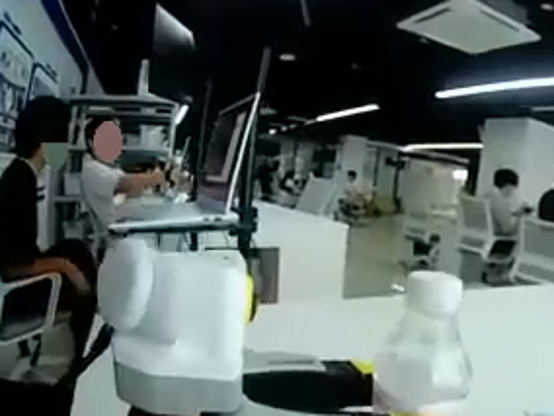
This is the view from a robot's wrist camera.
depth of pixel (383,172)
From the viewpoint of this photo, pixel (383,172) is 18.9 ft away.
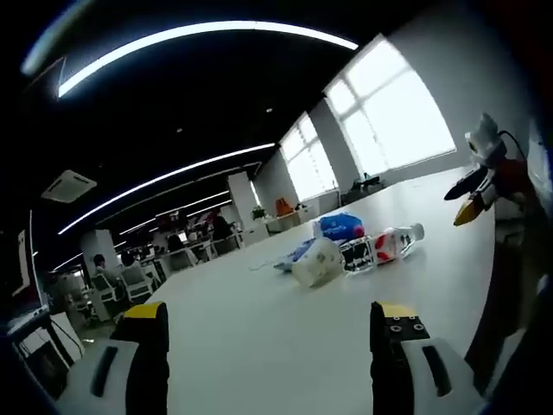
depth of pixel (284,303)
From the viewpoint of this photo, pixel (284,303) is 1.0 ft away.
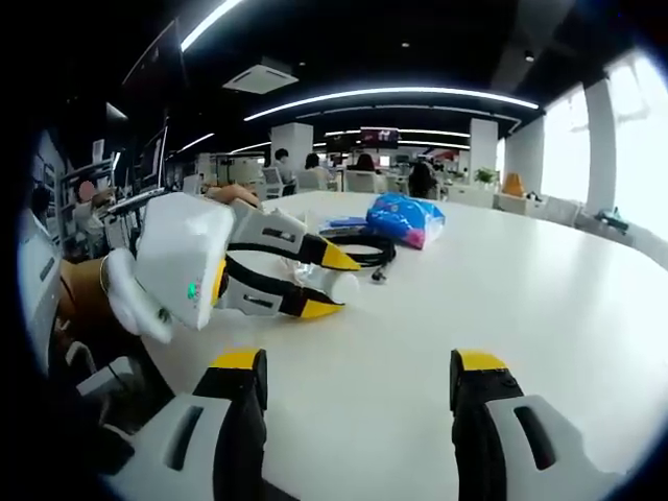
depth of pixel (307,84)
From the viewpoint of this photo, pixel (307,84) is 11.9 ft away.
